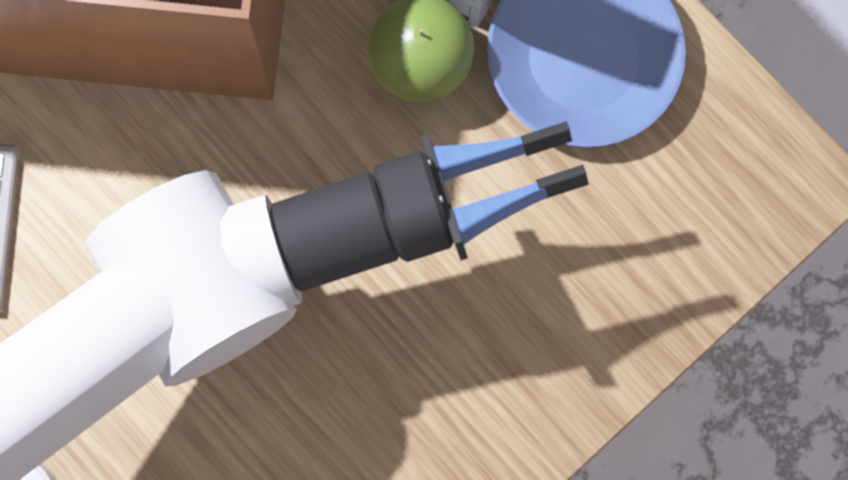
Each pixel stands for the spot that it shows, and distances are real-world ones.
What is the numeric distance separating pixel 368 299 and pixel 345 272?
13.3 centimetres

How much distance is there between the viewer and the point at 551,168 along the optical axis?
1.398m

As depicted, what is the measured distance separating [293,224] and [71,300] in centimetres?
16.0

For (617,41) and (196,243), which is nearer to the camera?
(196,243)

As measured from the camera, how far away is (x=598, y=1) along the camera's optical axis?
1.416 meters

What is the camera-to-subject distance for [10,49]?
133.3 centimetres

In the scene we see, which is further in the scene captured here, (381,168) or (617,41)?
(617,41)

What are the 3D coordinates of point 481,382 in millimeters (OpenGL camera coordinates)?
(44, -110, -1369)

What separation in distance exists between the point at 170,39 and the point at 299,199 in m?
0.147

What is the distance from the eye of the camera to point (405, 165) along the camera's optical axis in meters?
1.250

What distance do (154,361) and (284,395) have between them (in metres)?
0.175

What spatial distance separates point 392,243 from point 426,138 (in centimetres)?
8.9

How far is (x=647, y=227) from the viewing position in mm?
1391

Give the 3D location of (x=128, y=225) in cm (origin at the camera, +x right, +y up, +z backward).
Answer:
(-20.4, 1.0, -122.3)

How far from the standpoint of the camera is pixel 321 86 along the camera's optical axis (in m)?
1.408

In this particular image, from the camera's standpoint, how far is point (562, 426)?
136.3 centimetres

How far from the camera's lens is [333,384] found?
1.367m

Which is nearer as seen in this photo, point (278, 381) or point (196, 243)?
point (196, 243)

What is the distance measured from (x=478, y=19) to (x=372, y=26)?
86mm

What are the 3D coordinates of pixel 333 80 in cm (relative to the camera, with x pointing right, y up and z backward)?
(-7.2, 12.7, -140.9)

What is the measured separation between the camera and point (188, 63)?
132.0 centimetres
